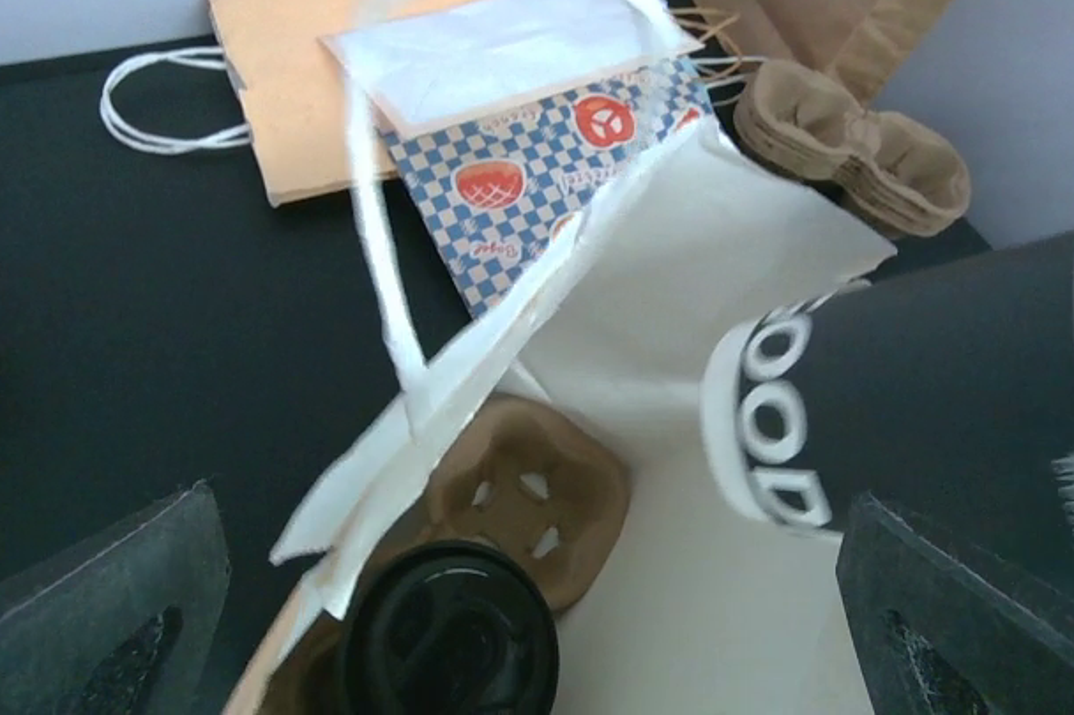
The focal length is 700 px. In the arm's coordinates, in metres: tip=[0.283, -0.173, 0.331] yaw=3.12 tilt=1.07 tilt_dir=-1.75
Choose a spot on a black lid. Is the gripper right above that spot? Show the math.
Black lid: at (451, 634)
Spot straight below the gripper: (393, 674)
Offset right in the picture ~ 0.021 m
Offset up in the picture ~ 0.014 m
Picture right, in the arm's axes = (cos(yaw), sin(yaw)) = (cos(3.12), sin(3.12)) = (-1.000, 0.022)
Picture up, in the arm's axes = (-sin(yaw), cos(yaw)) = (-0.022, -1.000)
Move = offset right * picture right + offset up * picture up = 0.021 * (-1.000, 0.022) + 0.014 * (-0.022, -1.000) = (-0.021, -0.014) m
Target = tip + move = (0.283, -0.173) + (-0.021, -0.014) = (0.262, -0.187) m
Length of the move = sqrt((-0.021)**2 + (-0.014)**2) = 0.025 m
Lined up (within 0.02 m)? 0.025 >= 0.02, so no
